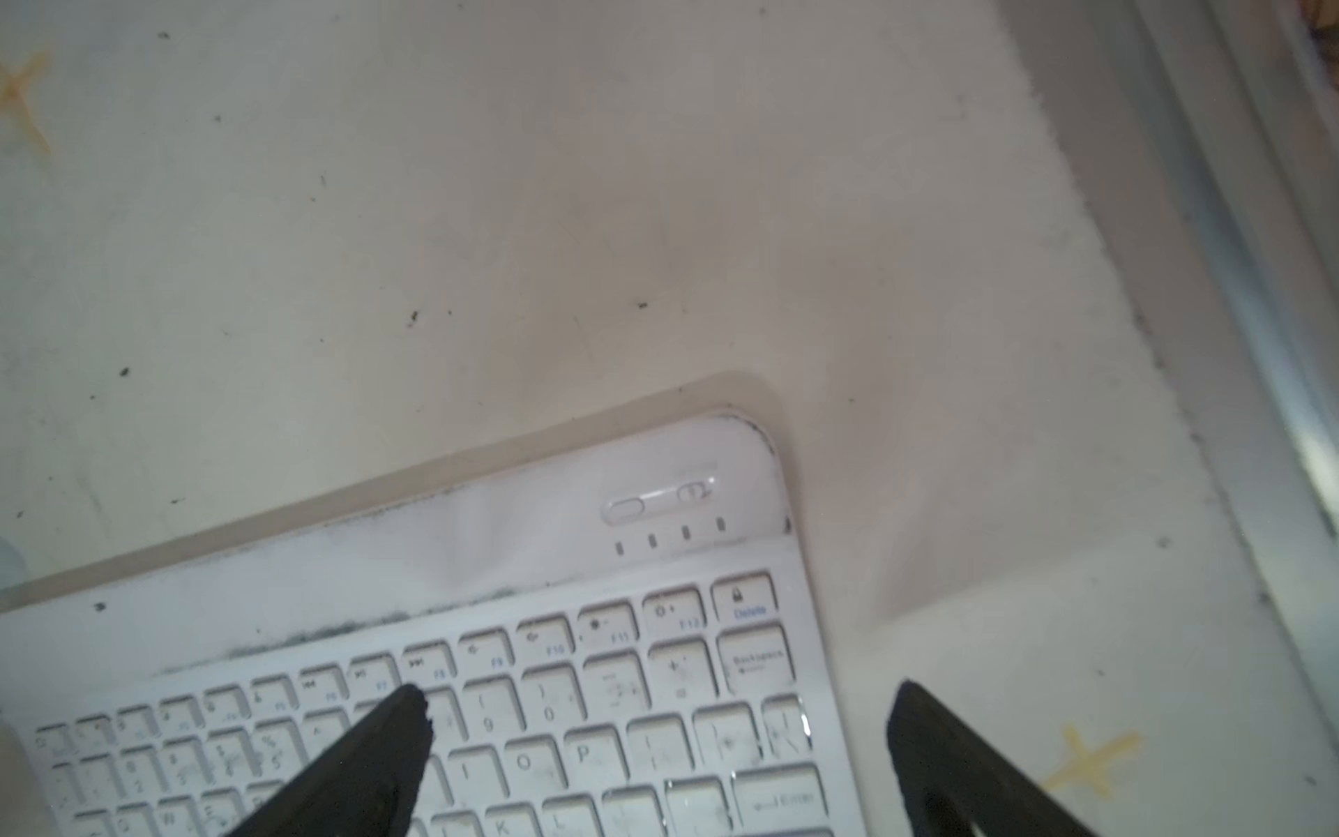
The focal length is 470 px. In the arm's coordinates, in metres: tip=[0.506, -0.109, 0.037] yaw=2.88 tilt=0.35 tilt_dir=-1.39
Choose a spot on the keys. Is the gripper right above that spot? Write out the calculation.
Keys: at (579, 689)
Going straight down, the gripper lands at: (678, 621)
Error right in the image ≈ -0.028 m
Error up in the image ≈ -0.021 m
Image right, in the arm's axes = (cos(yaw), sin(yaw)) = (cos(2.88), sin(2.88)) = (-0.966, 0.259)
Image up, in the arm's axes = (-sin(yaw), cos(yaw)) = (-0.259, -0.966)
Move = error right × image right + error up × image up = -0.028 × (-0.966, 0.259) + (-0.021) × (-0.259, -0.966) = (0.032, 0.013) m
Target = tip + move = (0.506, -0.109) + (0.032, 0.013) = (0.538, -0.096) m
Length of the move = √(0.032² + 0.013²) = 0.035 m
Lined up (within 0.02 m)? 0.035 ≥ 0.02, so no
